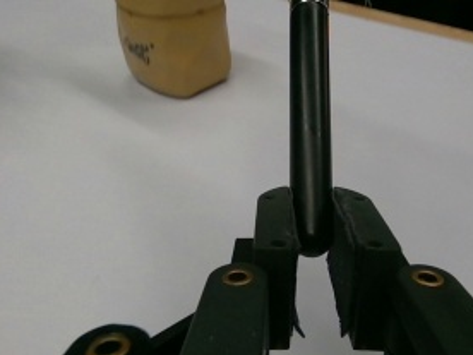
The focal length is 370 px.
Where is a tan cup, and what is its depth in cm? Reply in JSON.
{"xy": [172, 30], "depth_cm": 24.0}
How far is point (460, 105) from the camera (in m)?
0.27
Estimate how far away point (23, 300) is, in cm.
15.4
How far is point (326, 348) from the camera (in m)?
0.14
